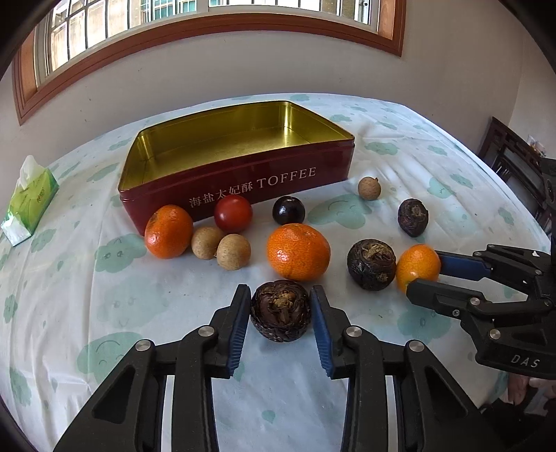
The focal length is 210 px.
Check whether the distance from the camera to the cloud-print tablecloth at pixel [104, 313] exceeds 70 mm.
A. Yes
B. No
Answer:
A
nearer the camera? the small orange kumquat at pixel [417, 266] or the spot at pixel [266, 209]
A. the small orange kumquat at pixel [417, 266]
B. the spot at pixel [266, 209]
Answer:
A
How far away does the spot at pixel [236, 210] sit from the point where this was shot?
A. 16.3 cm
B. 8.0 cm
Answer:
A
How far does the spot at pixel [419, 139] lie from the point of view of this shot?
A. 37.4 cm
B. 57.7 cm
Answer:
A
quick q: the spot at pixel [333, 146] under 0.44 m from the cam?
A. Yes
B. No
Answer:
A
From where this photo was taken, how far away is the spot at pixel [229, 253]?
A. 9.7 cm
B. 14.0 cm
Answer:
B
